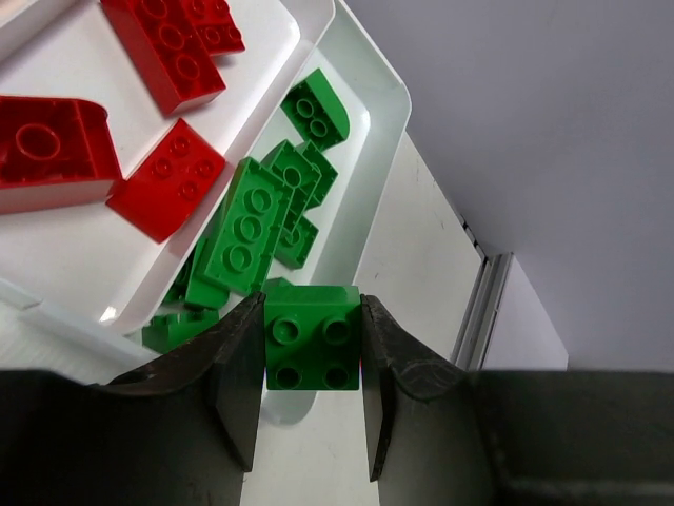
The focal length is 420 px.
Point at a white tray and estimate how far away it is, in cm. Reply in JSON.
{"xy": [390, 95], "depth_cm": 33.6}
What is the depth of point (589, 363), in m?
0.625
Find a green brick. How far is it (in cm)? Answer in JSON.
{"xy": [311, 337], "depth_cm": 13.4}
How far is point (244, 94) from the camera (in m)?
0.264
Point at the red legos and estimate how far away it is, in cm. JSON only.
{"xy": [158, 53], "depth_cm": 20.7}
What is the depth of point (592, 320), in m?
0.559
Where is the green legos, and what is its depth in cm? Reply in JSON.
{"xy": [248, 227], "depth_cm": 20.7}
